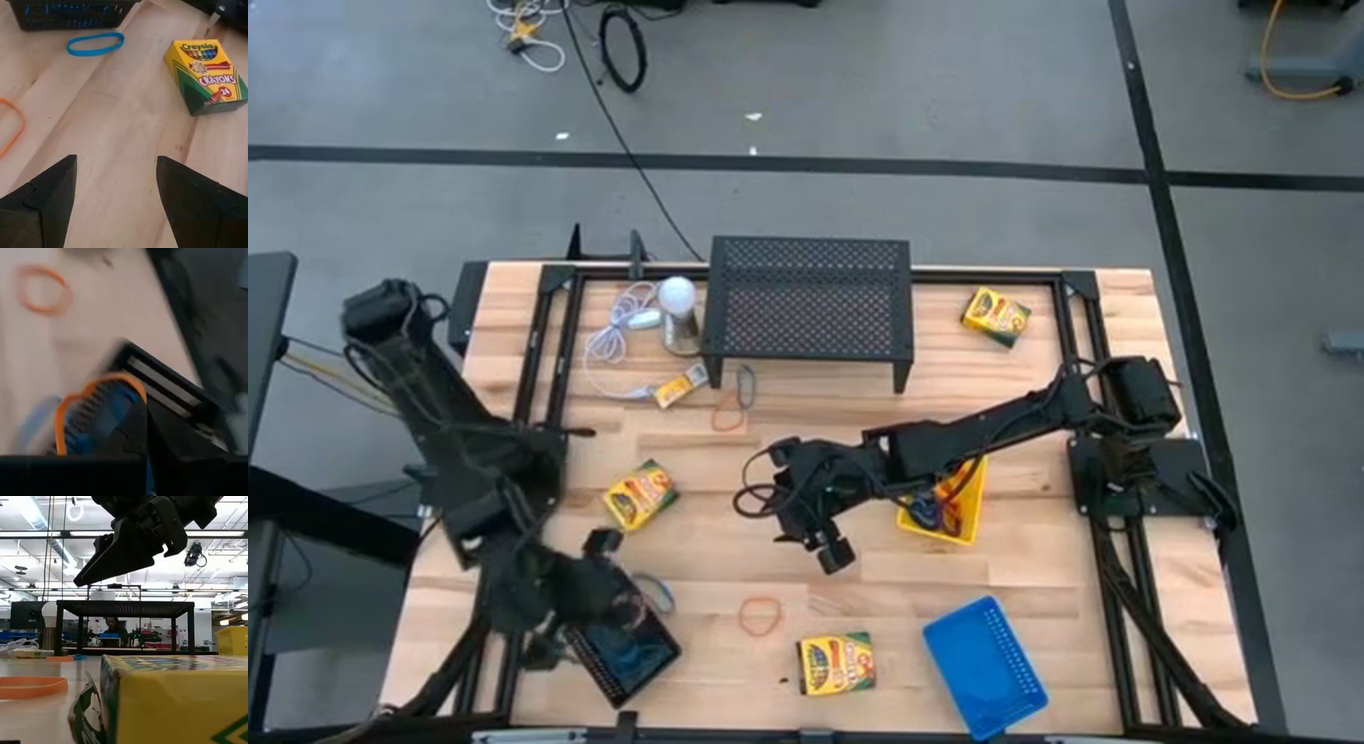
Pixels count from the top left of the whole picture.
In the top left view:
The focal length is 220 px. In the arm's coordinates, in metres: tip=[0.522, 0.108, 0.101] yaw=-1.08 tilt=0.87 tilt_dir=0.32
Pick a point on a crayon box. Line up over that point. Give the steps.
Crayon box: at (209, 77)
Where the gripper would land: (88, 201)
Gap right in the image ≈ 0.137 m
Gap up in the image ≈ 0.140 m
Image right, in the arm's axes = (cos(yaw), sin(yaw)) = (cos(-1.08), sin(-1.08)) = (0.471, -0.882)
Image up, in the arm's axes = (-sin(yaw), cos(yaw)) = (0.882, 0.471)
Move = gap right × image right + gap up × image up = 0.137 × (0.471, -0.882) + 0.140 × (0.882, 0.471) = (0.188, -0.055) m
Goal = tip + move = (0.522, 0.108) + (0.188, -0.055) = (0.710, 0.053) m
Length of the move = √(0.188² + (-0.055)²) = 0.196 m
Already lined up (within 0.02 m)? 0.196 ≥ 0.02, so no
